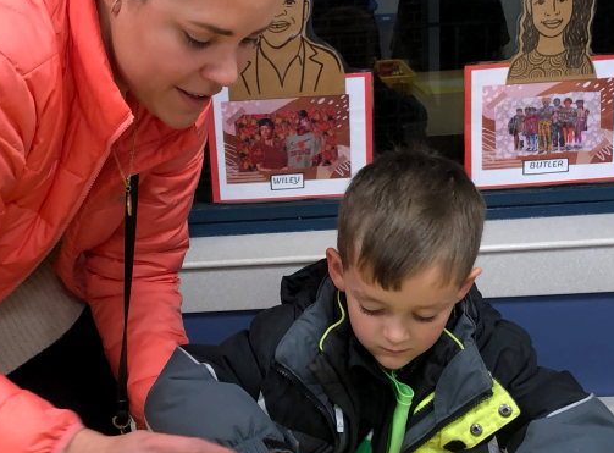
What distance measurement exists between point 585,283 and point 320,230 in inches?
22.1

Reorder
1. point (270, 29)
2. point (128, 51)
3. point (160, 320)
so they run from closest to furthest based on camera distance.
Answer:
point (128, 51) < point (160, 320) < point (270, 29)

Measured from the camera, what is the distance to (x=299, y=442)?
121cm

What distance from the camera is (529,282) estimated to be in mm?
1907

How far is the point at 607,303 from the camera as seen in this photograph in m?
1.95

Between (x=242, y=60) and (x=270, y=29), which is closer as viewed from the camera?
(x=242, y=60)

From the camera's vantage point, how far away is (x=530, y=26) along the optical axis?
191cm

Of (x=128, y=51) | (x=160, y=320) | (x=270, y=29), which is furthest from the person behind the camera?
(x=270, y=29)

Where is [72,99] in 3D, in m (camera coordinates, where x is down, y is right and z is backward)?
(-0.15, -0.28, -1.06)

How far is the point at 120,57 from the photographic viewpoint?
1.04 meters

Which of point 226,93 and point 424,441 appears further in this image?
point 226,93

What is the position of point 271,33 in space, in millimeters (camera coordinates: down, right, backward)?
(-396, -75, -1877)

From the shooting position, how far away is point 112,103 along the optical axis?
1.03m

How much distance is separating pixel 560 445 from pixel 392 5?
109 centimetres

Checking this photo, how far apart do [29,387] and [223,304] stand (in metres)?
0.59

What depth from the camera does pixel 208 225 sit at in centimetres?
198

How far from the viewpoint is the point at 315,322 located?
4.08 ft

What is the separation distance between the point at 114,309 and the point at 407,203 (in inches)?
19.4

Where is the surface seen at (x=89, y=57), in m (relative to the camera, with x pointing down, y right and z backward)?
(-0.19, -0.25, -1.02)

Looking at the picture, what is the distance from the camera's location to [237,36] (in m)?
0.98

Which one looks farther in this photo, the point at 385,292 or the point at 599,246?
the point at 599,246

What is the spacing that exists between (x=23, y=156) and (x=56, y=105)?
0.07 m

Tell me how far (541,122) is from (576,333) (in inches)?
17.9
